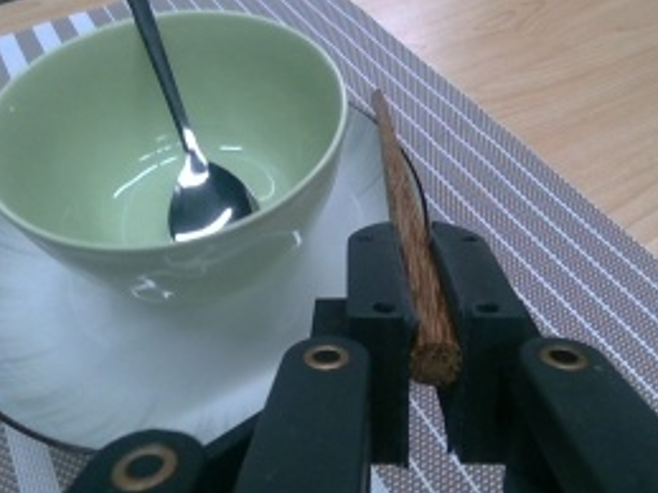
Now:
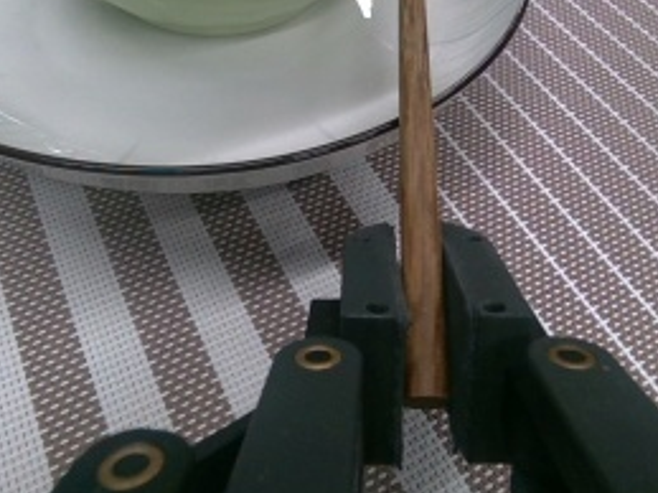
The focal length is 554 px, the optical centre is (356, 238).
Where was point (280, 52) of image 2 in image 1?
[252, 302]
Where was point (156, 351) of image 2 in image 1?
out of view
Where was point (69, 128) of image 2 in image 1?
[105, 389]
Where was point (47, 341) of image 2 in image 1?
out of view
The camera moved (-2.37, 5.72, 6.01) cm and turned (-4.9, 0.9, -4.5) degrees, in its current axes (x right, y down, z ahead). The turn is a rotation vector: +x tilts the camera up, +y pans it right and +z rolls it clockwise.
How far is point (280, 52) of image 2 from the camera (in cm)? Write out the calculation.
Same point in image 1: (252, 302)
Lens distortion: small
Without the rotation = (252, 302) rotated by (4.9, -0.9, 4.5) degrees = (241, 246)
Shift in y = 246 - 52 = 194 px
Pixels from centre = 246 - 238 = 8 px
Depth = (focal length * move down - pixels from centre * move ahead) / shift = (554 * 5.72 - 8 * 6.01) / 194 = (3168.88 - 48.08) / 194 = 3120.8 / 194 = 16.1 cm
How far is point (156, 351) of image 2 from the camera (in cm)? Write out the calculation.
Same point in image 1: out of view, so can't triangulate
Depth: about 11.9 cm
